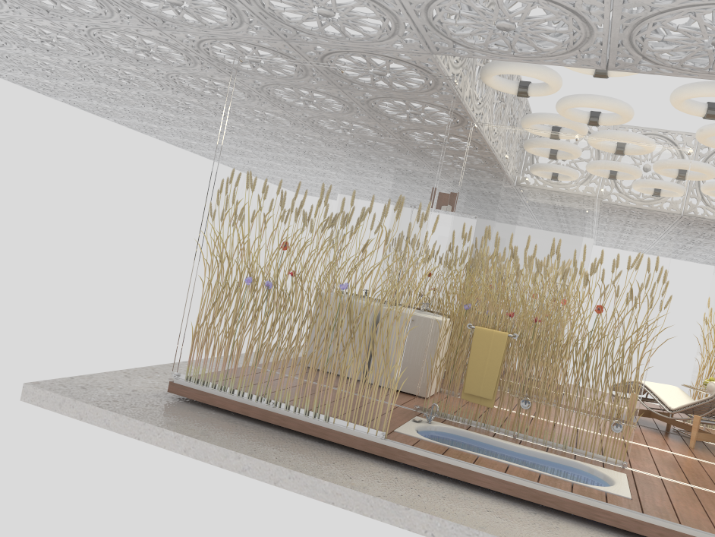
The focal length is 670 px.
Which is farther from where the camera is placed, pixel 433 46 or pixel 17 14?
pixel 17 14

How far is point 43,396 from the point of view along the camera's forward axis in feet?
16.1

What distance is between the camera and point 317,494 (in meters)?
4.17

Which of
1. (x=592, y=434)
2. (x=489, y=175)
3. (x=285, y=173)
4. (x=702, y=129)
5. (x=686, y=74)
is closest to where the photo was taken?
(x=686, y=74)

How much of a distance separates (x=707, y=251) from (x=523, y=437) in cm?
1011

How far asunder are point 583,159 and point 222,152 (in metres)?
2.96

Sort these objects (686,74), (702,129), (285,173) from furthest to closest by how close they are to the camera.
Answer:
(702,129) > (285,173) > (686,74)

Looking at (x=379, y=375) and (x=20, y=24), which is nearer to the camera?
(x=379, y=375)

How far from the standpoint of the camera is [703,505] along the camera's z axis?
4.74 metres

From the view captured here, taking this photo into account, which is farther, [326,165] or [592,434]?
[592,434]

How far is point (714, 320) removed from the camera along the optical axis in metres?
8.58

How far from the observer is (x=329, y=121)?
16.5 ft

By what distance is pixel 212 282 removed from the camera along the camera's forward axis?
5268mm

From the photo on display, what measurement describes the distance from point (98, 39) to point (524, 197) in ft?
14.1

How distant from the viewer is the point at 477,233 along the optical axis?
5.87 m

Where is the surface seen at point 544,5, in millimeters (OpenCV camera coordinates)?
(1032, -1449, 3722)

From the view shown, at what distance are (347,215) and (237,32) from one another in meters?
1.79

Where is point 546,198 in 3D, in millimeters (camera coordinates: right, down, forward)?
(1601, -590, 5691)

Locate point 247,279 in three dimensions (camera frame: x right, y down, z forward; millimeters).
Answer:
(-842, 87, 5169)

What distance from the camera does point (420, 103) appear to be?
480 centimetres

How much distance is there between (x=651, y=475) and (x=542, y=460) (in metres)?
0.91

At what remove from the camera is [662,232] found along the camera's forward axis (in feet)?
17.7

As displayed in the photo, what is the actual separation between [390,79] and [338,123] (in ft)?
1.61
